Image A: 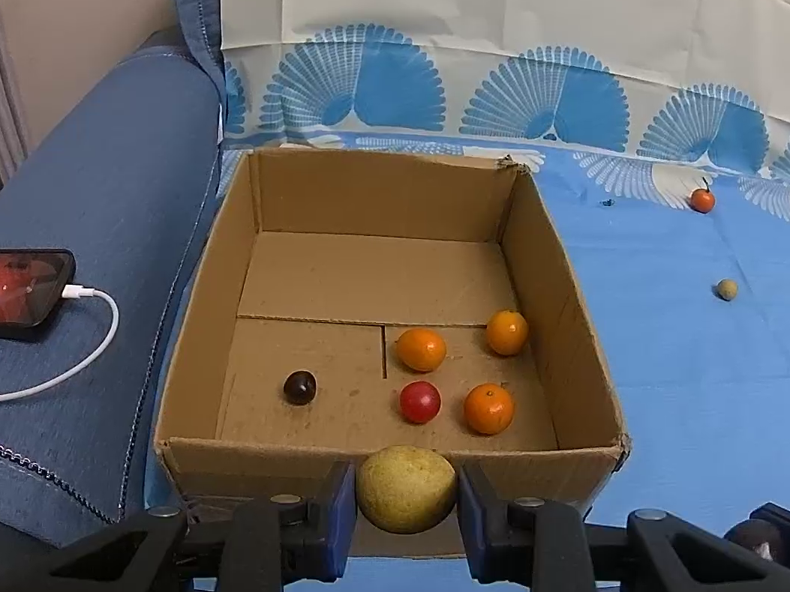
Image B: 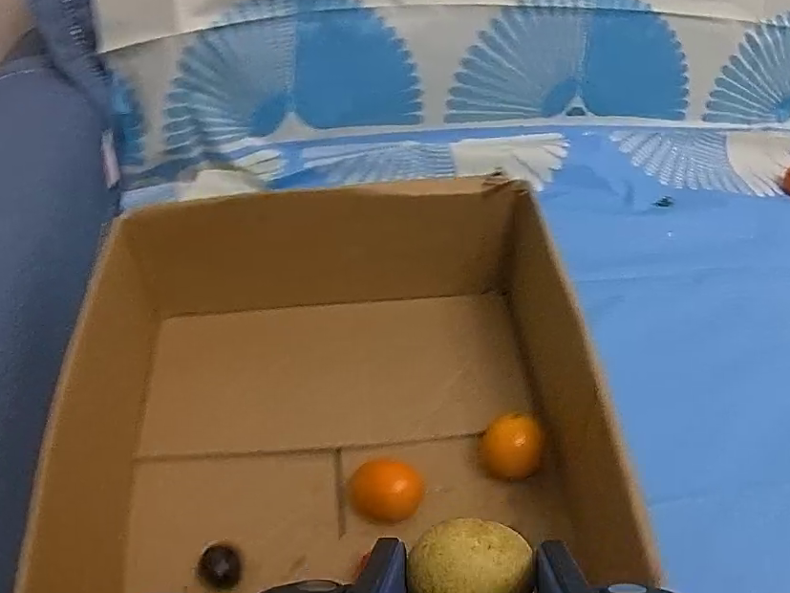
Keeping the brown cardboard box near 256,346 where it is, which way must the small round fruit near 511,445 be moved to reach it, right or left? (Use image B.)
left
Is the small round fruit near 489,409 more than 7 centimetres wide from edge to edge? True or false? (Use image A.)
false
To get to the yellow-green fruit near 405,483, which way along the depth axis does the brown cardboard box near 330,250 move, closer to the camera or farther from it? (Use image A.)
closer
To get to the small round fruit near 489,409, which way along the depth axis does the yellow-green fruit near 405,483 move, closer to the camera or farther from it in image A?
farther
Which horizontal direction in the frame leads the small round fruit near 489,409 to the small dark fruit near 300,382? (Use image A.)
left
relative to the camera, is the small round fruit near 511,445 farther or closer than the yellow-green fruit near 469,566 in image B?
farther
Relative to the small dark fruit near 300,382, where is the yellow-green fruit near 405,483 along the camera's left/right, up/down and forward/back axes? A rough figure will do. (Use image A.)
right 8 centimetres / down 0 centimetres / back 29 centimetres
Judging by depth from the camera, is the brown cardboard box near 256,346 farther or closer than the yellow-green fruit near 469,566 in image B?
farther
